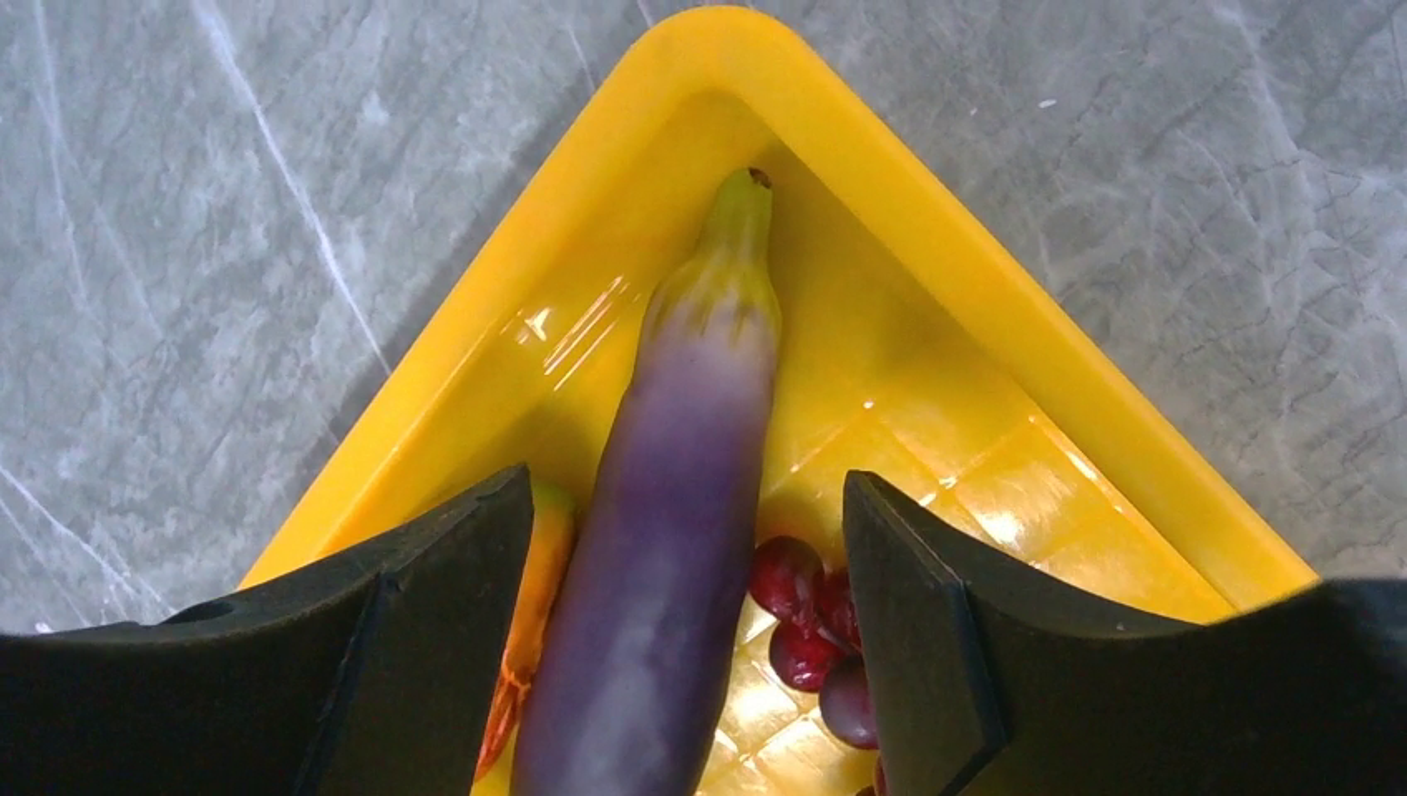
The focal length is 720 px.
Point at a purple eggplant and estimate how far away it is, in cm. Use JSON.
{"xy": [623, 708], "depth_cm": 17.0}
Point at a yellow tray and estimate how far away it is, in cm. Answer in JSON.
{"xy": [949, 390], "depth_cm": 16.8}
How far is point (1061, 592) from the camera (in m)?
0.082
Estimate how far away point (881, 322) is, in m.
0.168
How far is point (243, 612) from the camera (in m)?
0.074
